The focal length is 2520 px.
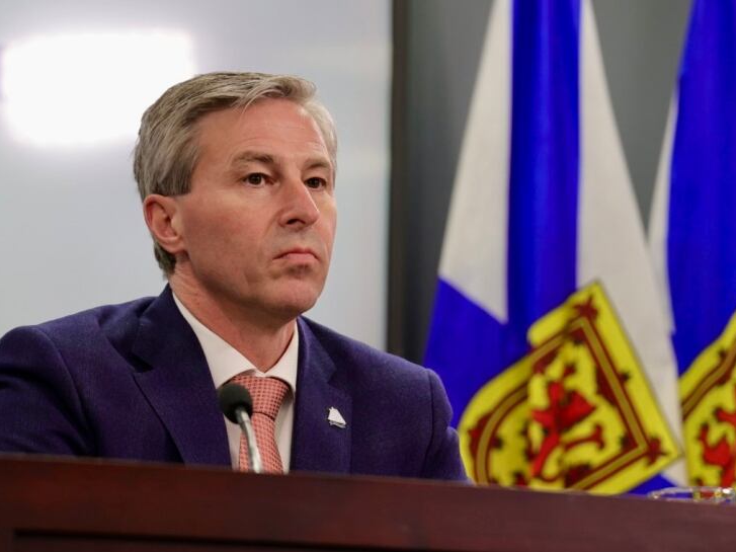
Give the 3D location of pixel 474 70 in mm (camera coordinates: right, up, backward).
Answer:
(330, 638, -7838)

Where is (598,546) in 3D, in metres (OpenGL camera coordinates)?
(0.25, -0.30, -2.78)

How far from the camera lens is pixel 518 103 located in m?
7.25

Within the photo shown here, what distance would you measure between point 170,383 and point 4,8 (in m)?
2.68

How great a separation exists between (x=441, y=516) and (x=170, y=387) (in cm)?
176

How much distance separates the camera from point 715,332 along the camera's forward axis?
22.7 ft

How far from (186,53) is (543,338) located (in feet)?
4.33

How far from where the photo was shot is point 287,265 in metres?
4.55

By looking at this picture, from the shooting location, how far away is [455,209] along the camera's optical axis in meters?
7.15

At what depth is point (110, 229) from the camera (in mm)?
6896

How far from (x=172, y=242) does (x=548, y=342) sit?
231 centimetres

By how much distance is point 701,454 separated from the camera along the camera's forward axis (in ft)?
22.2

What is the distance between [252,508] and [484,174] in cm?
464

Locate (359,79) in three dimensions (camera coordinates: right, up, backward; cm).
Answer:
(-2, 59, -753)

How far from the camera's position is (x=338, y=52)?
24.7ft

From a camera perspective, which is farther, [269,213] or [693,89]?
[693,89]

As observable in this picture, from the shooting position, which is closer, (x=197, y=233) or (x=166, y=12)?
(x=197, y=233)

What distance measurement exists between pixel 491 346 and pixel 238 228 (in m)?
2.54

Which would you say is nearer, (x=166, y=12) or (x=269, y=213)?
(x=269, y=213)

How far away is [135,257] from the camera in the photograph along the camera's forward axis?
6.94 meters

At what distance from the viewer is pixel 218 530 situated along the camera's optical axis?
2541mm
